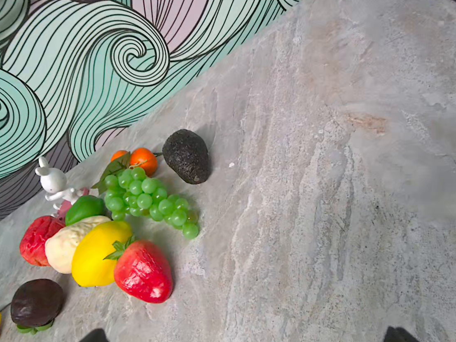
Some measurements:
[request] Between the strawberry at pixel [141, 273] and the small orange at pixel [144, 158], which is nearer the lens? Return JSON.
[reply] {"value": "strawberry"}
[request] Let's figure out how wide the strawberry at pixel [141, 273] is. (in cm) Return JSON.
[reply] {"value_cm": 6}
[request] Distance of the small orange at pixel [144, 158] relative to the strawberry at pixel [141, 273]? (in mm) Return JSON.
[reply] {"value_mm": 185}
